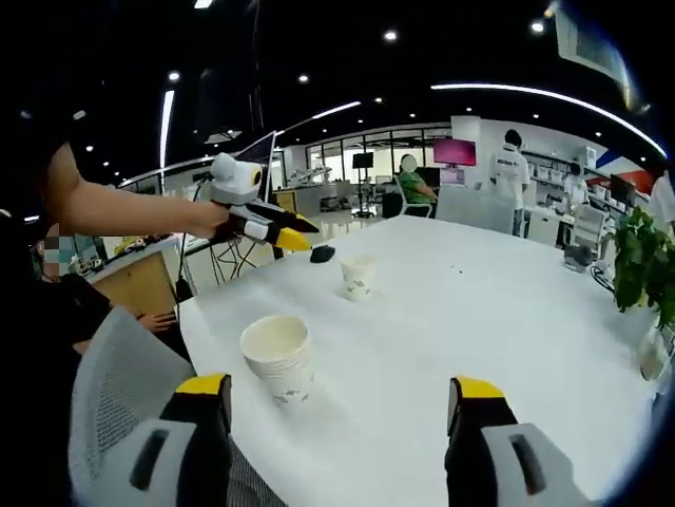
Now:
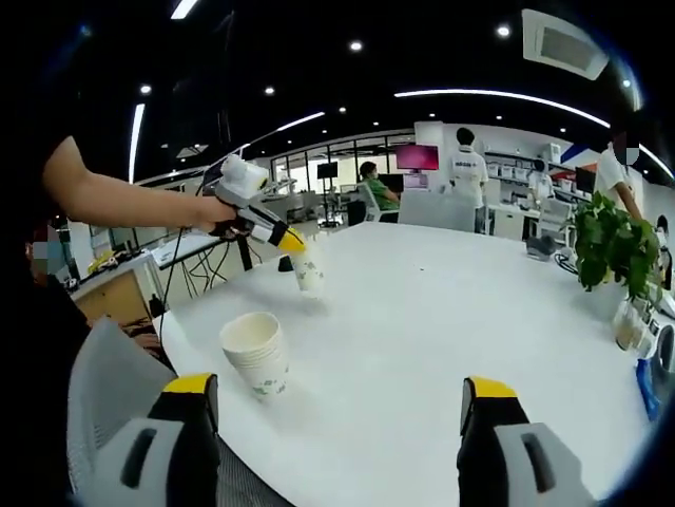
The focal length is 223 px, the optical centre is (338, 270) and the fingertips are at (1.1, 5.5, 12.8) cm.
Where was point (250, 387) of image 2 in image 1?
[271, 394]
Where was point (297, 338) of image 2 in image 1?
[326, 340]
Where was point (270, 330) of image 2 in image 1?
[296, 339]
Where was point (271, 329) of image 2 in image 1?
[298, 337]
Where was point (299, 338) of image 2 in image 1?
[327, 341]
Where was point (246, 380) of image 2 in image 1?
[267, 388]
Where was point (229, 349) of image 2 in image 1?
[250, 356]
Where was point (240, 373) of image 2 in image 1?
[262, 380]
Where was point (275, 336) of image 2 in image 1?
[302, 347]
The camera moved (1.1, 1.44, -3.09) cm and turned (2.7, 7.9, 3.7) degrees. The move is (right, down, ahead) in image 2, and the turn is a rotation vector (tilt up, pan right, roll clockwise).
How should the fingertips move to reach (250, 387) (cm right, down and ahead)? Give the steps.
In image 1: (271, 394)
Lens distortion: noticeable, but triangulation still works here
Without the rotation = (271, 394) rotated by (-2.7, -7.9, -3.7) degrees = (243, 421)
Shift in y = 421 - 387 = 34 px
Pixels from centre = 421 - 270 = 151 px
Depth = (focal length · move down - pixels from centre · move ahead) / shift = (223 · 1.44 - 151 · (-3.09)) / 34 = (321.12 - (-466.59)) / 34 = 787.71 / 34 = 23.2 cm
Right of the camera ≈ -10.8 cm
Down from the camera ≈ 14.4 cm
From the fingertips = (right, down, depth) - fingertips = (-10.8, 14.4, 23.2) - (1.1, 5.5, 12.8) = (-11.9, 8.9, 10.4) cm
Between the fingers? no
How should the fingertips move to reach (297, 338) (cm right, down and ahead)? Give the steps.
In image 1: (326, 340)
Lens distortion: too large to triangulate
Depth ≈ 37.4 cm
Right of the camera ≈ -7.0 cm
Down from the camera ≈ 12.0 cm
From the fingertips = (right, down, depth) - fingertips = (-7.0, 12.0, 37.4) - (1.1, 5.5, 12.8) = (-8.1, 6.5, 24.6) cm
Between the fingers? no
